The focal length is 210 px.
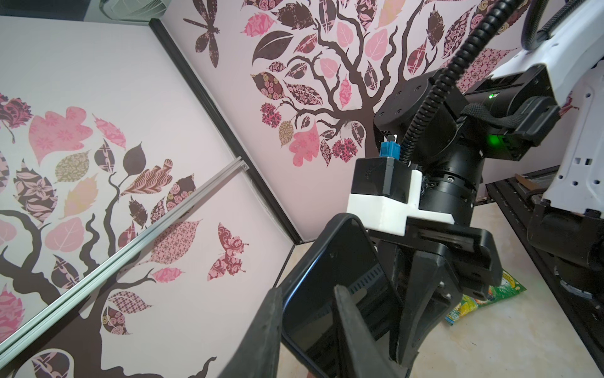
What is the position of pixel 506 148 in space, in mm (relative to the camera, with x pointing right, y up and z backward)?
(189, 28, -199)

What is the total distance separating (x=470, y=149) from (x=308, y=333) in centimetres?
22.1

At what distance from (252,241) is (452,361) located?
661mm

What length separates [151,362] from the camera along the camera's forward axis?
497 mm

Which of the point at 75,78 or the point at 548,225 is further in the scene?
the point at 75,78

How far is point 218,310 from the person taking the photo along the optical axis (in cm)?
65.0

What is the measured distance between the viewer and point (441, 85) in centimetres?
13.1

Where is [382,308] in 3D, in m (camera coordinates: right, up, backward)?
(0.054, -0.084, -0.148)

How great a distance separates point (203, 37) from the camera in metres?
0.717

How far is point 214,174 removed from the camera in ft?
2.533

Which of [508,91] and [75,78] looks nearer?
[508,91]

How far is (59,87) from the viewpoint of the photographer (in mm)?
496

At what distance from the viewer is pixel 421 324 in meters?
0.169

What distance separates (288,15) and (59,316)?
811mm

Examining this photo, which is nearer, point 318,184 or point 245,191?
point 318,184

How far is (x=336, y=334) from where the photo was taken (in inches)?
3.44

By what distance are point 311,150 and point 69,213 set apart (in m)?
0.637
